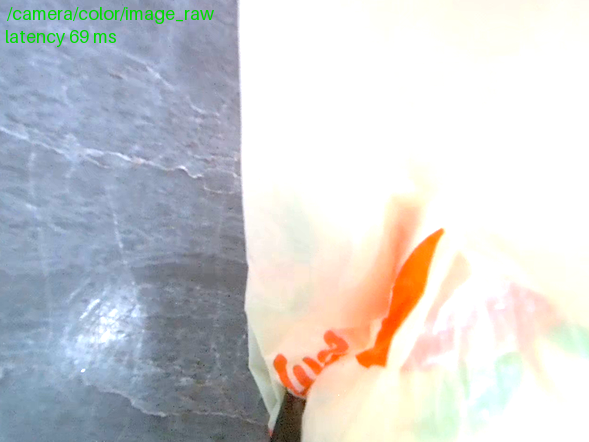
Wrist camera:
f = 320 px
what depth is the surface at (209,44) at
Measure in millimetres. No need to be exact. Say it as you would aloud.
Eighty millimetres.
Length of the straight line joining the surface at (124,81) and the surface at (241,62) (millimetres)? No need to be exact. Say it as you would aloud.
Twenty-eight millimetres.
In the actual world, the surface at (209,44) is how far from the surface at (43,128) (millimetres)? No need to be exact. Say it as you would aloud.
Forty-three millimetres.
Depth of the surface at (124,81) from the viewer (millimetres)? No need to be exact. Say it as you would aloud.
Seventy-seven millimetres.
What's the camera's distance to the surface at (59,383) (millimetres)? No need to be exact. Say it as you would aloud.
Eighty-two millimetres.
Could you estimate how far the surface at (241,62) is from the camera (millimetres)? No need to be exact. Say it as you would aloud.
Eighty-two millimetres.
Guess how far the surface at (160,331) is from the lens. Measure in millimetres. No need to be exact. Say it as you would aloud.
Eighty-six millimetres.
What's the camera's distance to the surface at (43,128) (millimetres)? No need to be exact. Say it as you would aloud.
Seventy-five millimetres.
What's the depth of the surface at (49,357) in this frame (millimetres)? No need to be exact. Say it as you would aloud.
Eighty-one millimetres.
